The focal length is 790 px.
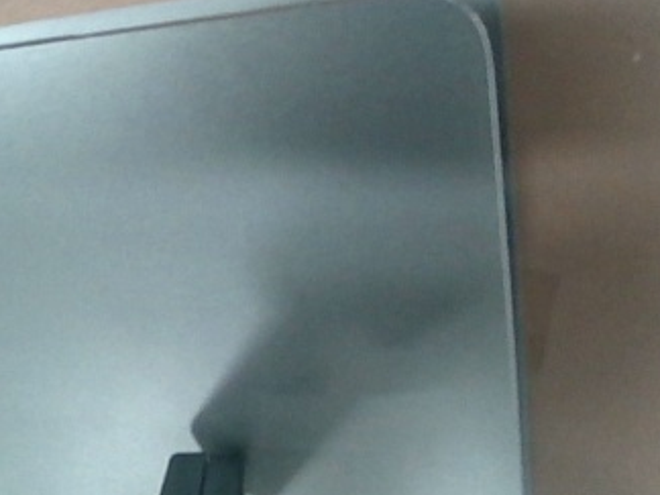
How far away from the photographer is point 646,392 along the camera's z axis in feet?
0.540

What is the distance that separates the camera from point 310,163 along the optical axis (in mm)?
156

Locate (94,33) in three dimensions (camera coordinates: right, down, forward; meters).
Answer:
(-0.049, -0.044, 0.158)

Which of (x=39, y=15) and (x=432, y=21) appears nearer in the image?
(x=432, y=21)

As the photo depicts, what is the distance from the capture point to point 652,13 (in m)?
0.139

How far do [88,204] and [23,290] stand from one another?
0.031 meters

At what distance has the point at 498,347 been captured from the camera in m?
0.161

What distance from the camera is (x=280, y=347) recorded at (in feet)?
0.568

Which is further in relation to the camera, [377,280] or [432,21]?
[377,280]

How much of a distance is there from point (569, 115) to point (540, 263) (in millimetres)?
30

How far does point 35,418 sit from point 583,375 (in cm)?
13.2

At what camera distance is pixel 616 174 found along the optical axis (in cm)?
15.0

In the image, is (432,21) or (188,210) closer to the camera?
(432,21)

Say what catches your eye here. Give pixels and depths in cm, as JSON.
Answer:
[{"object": "lid", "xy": [56, 235], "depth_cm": 17.7}]

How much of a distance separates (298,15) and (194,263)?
58 mm

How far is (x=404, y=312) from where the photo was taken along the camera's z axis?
16.3 cm

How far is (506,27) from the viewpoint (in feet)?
0.475

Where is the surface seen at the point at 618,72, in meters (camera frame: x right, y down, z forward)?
(0.051, -0.031, 0.144)
